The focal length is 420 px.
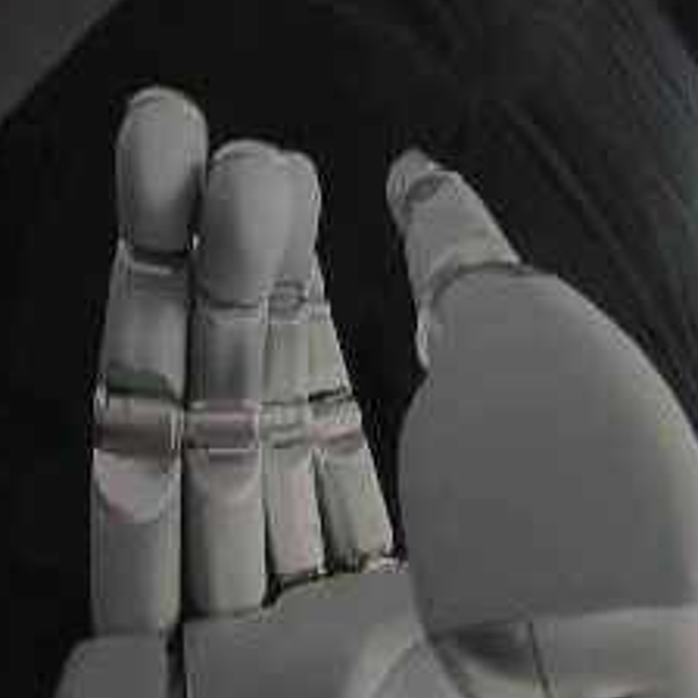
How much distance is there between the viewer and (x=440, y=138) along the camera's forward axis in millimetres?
797

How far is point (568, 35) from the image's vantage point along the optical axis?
111.8cm

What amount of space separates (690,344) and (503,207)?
3.699 feet

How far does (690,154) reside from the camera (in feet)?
5.36

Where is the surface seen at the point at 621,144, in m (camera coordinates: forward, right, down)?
(1.193, 0.956, -0.578)

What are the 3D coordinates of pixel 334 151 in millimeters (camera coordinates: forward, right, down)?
(683, -28, -272)

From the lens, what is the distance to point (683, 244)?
139.1 centimetres

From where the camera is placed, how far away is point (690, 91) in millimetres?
1861

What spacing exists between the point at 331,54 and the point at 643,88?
1.58 metres

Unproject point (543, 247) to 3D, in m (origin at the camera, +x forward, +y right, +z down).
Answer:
(0.905, 0.461, -0.193)

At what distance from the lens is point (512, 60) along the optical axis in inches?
37.11

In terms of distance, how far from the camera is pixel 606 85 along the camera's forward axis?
120.0cm

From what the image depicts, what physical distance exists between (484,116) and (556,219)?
0.927 feet

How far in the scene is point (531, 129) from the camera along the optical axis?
942 millimetres

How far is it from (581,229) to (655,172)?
2.518 feet

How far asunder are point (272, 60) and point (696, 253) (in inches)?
75.72

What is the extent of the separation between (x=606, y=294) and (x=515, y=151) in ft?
1.41

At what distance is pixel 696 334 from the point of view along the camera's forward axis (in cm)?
134.6
